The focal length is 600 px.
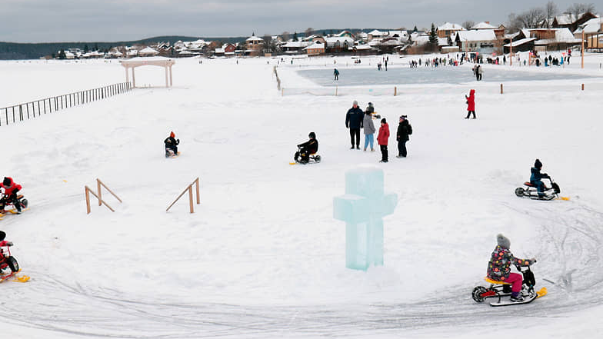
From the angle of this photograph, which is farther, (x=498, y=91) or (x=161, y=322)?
(x=498, y=91)

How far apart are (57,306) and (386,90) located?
29.2 meters

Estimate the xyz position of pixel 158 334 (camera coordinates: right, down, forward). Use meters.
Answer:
(-1.88, 2.17, 7.79)

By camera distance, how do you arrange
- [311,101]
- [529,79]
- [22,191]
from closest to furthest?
[22,191] → [311,101] → [529,79]

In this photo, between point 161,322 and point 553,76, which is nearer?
point 161,322

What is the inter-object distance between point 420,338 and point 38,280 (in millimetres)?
6293

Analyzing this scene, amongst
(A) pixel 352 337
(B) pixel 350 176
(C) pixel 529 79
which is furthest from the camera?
(C) pixel 529 79

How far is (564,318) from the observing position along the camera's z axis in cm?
795

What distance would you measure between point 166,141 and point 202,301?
11966mm

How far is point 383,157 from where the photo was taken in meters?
18.2

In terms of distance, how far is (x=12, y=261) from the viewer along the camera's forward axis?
9.80 m

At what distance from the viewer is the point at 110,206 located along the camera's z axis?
1387 centimetres

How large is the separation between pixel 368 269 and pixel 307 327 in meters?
2.17

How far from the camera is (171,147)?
20317mm

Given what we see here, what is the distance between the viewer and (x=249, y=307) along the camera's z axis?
8625 millimetres

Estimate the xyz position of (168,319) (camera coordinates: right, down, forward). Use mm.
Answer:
(-1861, 2104, 8281)

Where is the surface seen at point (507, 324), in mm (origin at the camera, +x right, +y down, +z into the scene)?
(2689, 2032, 7830)

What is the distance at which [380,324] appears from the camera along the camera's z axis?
7.96 m

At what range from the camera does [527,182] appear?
14.2 metres

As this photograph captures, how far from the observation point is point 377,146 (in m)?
21.3

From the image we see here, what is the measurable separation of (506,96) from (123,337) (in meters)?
28.5

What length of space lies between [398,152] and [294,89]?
59.0 ft

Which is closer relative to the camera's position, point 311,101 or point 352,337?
point 352,337
